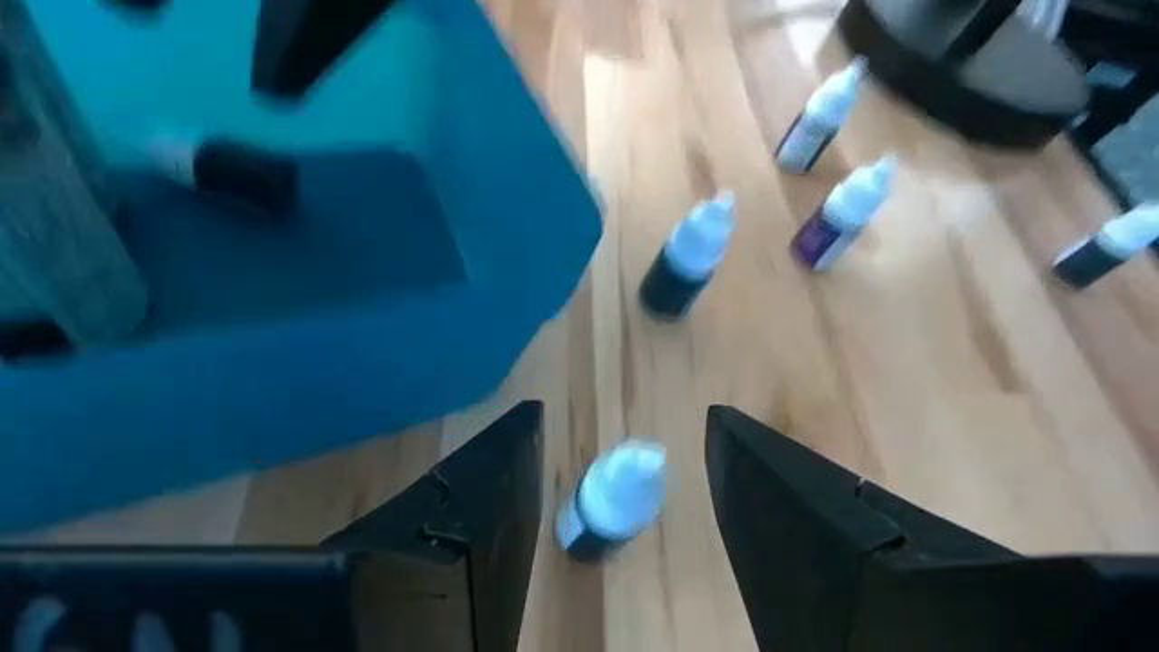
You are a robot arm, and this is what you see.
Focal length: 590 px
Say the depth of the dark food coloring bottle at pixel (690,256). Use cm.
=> That's 17.7 centimetres.
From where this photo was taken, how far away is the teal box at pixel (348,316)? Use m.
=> That's 0.108 metres.
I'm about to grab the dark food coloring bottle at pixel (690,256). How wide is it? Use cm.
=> It measures about 1.6 centimetres.
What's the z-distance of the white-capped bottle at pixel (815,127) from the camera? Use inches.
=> Its depth is about 9.9 inches.
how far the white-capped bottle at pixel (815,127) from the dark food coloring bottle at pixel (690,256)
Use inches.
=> Around 4.7 inches, point to point.
